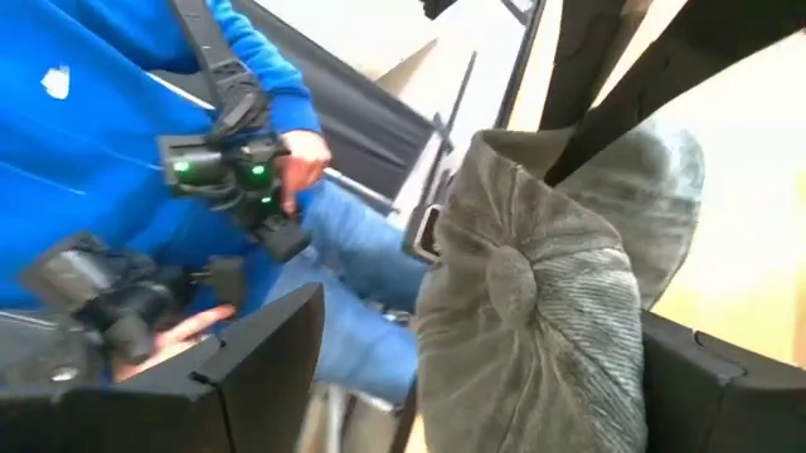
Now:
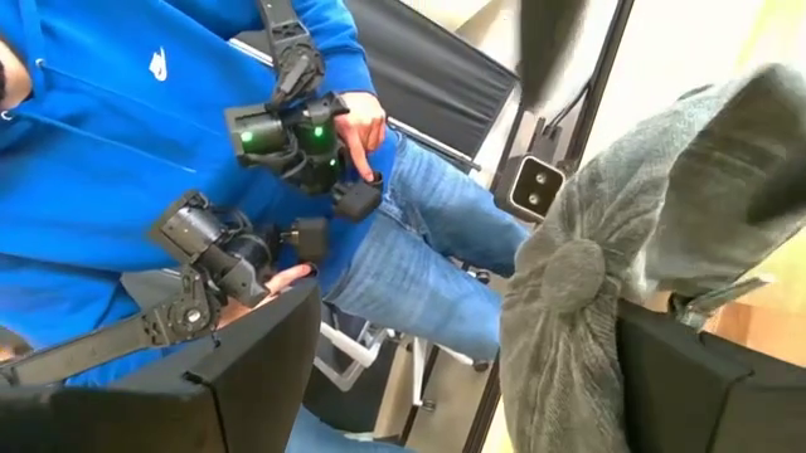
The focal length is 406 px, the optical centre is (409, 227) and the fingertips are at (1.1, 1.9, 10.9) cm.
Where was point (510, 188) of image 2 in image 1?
[416, 235]
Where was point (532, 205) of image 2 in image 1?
[434, 252]
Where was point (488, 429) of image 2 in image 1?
out of view
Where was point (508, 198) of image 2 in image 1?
[413, 244]
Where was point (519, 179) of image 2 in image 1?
[425, 227]
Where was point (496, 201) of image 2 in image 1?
[403, 248]
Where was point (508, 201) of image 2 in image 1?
[413, 248]
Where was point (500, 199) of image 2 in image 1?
[407, 245]
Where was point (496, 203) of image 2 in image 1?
[403, 249]
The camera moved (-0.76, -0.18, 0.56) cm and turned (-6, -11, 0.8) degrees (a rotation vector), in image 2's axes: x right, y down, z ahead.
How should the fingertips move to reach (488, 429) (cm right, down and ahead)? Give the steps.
Match in image 1: out of view, so can't triangulate
Depth by eye ≈ 32.7 cm
Right of the camera = (x - centre x) × depth / focal length = (488 - 409) × 32.7 / 406 = 6.4 cm
Down from the camera = (y - centre y) × depth / focal length = (429 - 227) × 32.7 / 406 = 16.3 cm
Offset = (right, down, depth) - fingertips = (6.4, 16.3, 32.7) - (1.1, 1.9, 10.9) = (5.3, 14.4, 21.8) cm
Would closing now pinch that exact spot? no
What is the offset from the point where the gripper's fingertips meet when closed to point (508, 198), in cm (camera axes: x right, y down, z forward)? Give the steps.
Match in image 1: (413, 244)
Lens distortion: small, but the point shifts too little to triangulate reliably
Depth by eye ≈ 32.8 cm
Right of the camera = (x - centre x) × depth / focal length = (508 - 409) × 32.8 / 406 = 8.0 cm
Down from the camera = (y - centre y) × depth / focal length = (198 - 227) × 32.8 / 406 = -2.3 cm
Offset = (right, down, depth) - fingertips = (8.0, -2.3, 32.8) - (1.1, 1.9, 10.9) = (6.9, -4.2, 21.9) cm
Would closing now pinch that exact spot? no
